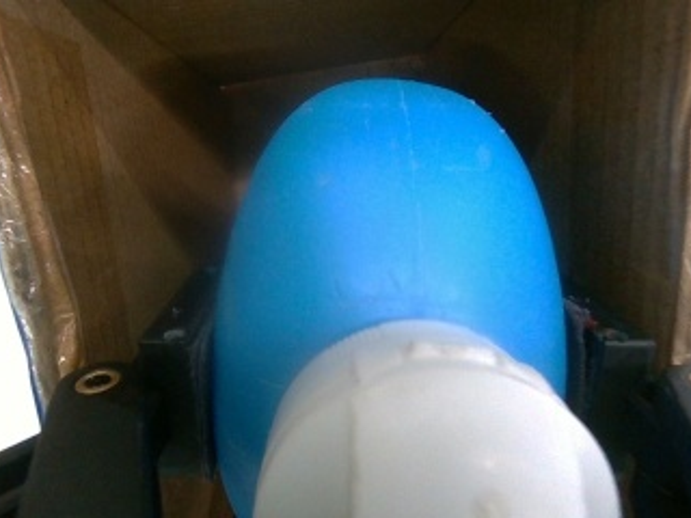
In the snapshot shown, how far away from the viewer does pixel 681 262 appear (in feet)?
0.223

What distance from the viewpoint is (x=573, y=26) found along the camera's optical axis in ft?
0.306

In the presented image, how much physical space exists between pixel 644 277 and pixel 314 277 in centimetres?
4.7

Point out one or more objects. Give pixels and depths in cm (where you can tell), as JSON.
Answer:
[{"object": "white cap", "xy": [430, 430]}, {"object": "blue bottle", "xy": [387, 236], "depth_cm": 6.7}]

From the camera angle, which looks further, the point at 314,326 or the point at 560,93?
the point at 560,93

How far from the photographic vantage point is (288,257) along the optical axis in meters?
0.069

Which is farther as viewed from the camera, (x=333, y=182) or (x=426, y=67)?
(x=426, y=67)

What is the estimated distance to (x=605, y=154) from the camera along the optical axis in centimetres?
8.7

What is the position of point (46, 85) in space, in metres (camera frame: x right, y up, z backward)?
(-0.046, 0.027, -0.070)

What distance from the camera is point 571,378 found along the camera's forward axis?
0.261ft

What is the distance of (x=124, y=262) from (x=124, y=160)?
20 mm

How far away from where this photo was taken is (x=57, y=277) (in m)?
0.068

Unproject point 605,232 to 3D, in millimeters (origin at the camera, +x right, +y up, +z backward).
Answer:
(41, 4, -75)

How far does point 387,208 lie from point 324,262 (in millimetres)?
12

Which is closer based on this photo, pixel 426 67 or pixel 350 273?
pixel 350 273

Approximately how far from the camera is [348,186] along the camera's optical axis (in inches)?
2.73

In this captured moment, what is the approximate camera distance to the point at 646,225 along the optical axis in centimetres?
7.9

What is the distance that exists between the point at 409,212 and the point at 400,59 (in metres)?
0.164
